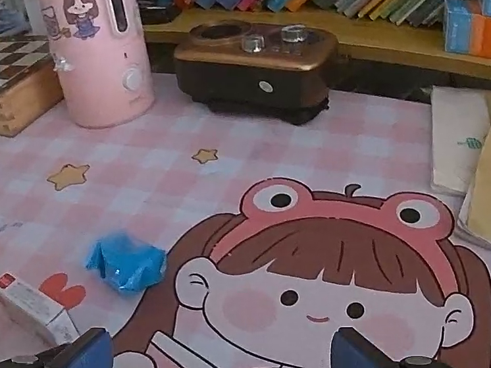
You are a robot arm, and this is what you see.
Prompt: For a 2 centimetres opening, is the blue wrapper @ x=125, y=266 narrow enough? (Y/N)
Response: N

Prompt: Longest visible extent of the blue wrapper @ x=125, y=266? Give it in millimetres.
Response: 44 millimetres

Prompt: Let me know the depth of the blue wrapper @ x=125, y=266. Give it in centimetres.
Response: 26.5 centimetres

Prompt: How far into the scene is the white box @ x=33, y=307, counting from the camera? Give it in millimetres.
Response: 238 millimetres

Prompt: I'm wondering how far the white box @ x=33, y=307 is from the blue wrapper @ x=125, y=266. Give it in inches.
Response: 2.2 inches

